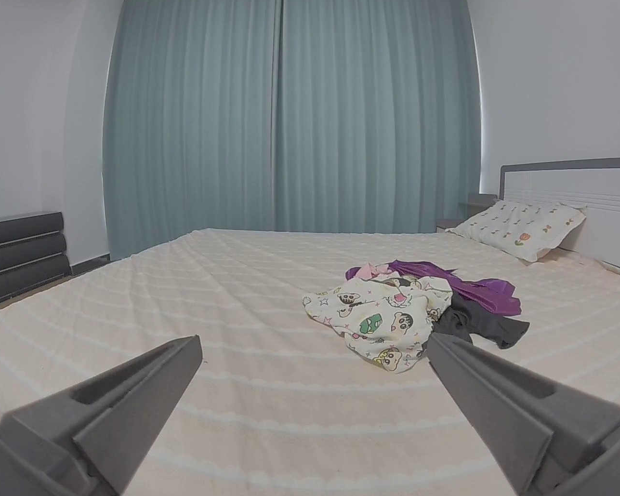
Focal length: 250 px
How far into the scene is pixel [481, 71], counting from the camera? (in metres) 1.4
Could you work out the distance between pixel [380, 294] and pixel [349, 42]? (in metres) 1.9
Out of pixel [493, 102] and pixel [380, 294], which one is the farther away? pixel [493, 102]
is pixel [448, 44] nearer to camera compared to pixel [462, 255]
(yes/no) no
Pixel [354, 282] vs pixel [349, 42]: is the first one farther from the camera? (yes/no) no
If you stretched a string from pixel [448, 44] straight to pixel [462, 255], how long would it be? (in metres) 1.8
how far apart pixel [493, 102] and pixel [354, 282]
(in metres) 1.8
